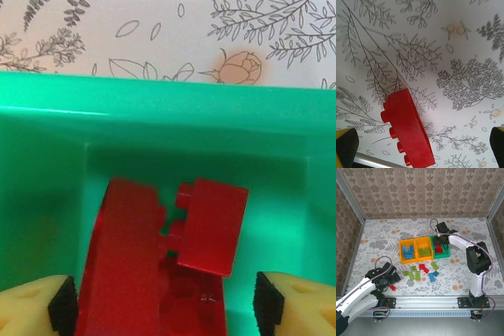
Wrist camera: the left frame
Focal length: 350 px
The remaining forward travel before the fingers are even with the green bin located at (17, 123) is 0.022 metres.
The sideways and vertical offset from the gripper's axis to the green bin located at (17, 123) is 0.041 metres left and 0.040 metres up.
